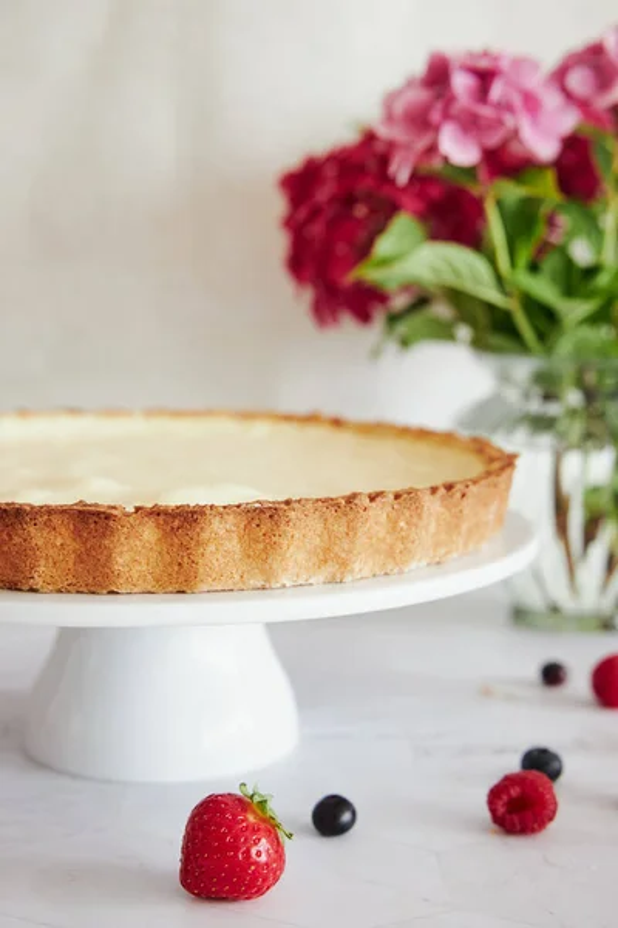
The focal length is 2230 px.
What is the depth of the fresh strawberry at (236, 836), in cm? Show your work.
Edges: (242, 784), (242, 901)
Real size ≈ 3.5 cm
Size in the image = 901 - 784 = 117 px
Depth = focal length * real size / size in the image = 2230 * 3.5 / 117 = 66.7 cm
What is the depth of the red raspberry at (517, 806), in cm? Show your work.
Edges: (486, 802), (558, 802)
Real size ≈ 2.3 cm
Size in the image = 558 - 486 = 72 px
Depth = focal length * real size / size in the image = 2230 * 2.3 / 72 = 71.2 cm
